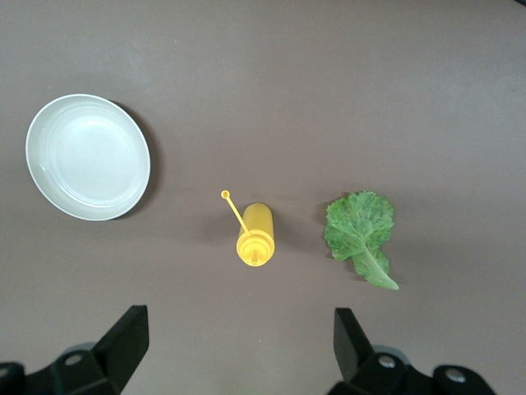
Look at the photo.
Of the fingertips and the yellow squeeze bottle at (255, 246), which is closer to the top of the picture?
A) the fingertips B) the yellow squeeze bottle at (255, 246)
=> B
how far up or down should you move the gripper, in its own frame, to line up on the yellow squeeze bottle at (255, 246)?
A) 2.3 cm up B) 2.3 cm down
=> B
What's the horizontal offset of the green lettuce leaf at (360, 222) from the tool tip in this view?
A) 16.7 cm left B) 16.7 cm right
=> B
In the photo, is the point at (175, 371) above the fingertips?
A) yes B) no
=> B
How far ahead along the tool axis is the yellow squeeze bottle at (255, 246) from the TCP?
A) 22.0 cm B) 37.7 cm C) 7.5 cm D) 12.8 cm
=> A
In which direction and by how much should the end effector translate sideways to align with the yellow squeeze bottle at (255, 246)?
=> 0.1 cm right.
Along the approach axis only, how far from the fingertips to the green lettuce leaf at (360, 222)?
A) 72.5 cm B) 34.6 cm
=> B
